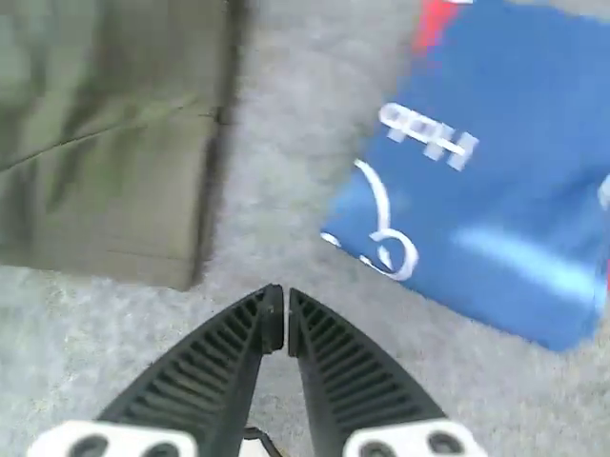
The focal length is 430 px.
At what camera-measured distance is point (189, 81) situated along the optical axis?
0.858 ft

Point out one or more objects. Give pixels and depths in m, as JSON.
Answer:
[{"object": "blue printed shirt", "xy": [496, 182], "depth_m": 0.226}]

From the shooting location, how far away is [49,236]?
0.847 feet

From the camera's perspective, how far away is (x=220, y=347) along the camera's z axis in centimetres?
10.5

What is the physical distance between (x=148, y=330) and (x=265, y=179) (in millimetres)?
119

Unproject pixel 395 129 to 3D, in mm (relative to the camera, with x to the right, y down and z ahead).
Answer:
(44, -54, 235)

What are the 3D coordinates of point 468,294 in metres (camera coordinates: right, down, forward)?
(0.082, 0.035, 0.229)

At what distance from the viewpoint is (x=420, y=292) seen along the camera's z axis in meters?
0.241

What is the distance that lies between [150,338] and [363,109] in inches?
7.74

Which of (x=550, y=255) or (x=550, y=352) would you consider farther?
(x=550, y=352)

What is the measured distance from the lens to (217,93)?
0.264m

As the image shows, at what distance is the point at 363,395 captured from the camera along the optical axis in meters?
0.090

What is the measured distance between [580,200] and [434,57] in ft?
0.355

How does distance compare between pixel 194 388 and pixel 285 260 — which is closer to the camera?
pixel 194 388

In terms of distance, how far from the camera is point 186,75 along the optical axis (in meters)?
0.261

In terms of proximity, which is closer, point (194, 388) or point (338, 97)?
point (194, 388)

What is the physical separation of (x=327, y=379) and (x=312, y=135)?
199mm

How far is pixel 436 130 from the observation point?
232 millimetres
